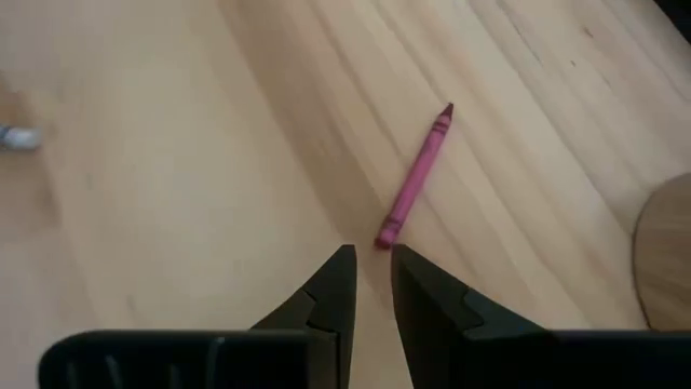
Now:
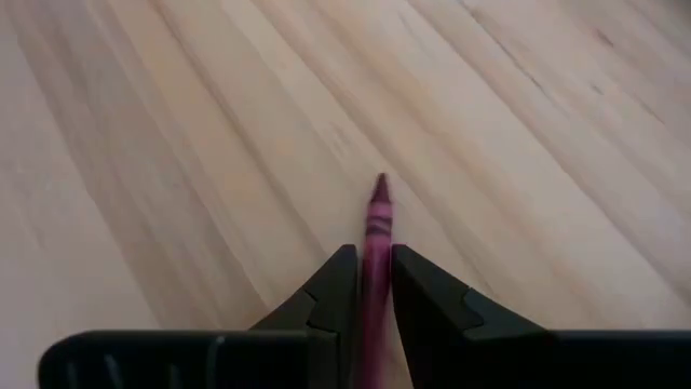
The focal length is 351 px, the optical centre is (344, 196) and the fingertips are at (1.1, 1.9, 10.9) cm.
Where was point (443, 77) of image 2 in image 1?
[476, 46]
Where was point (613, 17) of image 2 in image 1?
[596, 16]
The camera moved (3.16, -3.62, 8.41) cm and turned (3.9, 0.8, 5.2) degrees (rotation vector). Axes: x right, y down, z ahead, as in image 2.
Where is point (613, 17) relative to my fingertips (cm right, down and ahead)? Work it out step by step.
Match in image 1: (596, 16)
Lens distortion: small
Corrected for the turn = (596, 16) rotated by (-3.9, -0.8, -5.2) degrees = (565, 26)
Disparity in x = 565 − 613 = -48 px
Pixels from centre = 565 − 344 = 221 px
Depth = (focal length × move right − pixels from centre × move ahead) / disparity = (351 × 3.16 − 221 × 8.41) / (-48) = (1109.16 − 1858.61) / (-48) = -749.45 / (-48) = 15.6 cm
Right of the camera ≈ 12.1 cm
Down from the camera ≈ -8.1 cm
From the fingertips = (right, down, depth) − fingertips = (12.1, -8.1, 15.6) − (1.1, 1.9, 10.9) = (11.0, -10.0, 4.7) cm
Would closing now pinch that exact spot? no
